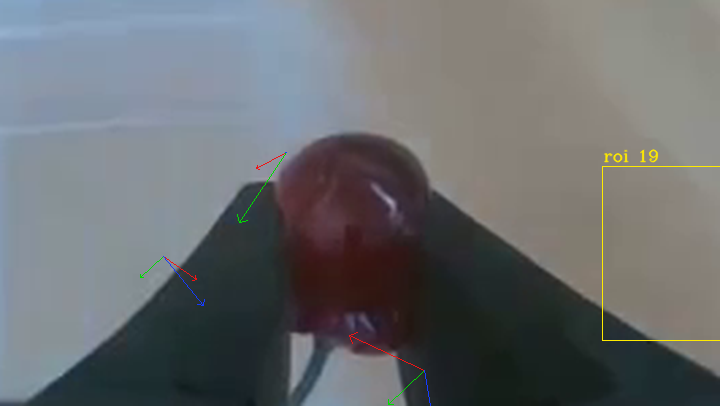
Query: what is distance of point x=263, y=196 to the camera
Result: 10.1 cm
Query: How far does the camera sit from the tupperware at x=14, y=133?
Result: 26.5 cm
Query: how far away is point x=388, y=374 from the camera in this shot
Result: 24.0 cm
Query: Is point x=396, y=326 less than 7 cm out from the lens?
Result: no
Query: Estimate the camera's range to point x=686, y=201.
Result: 22.7 cm
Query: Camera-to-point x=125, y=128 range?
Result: 25.8 cm
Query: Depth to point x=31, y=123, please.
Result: 26.3 cm
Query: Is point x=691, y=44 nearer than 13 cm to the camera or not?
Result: no
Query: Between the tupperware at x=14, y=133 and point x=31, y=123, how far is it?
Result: 0.7 cm
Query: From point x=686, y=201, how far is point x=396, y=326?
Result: 15.1 cm
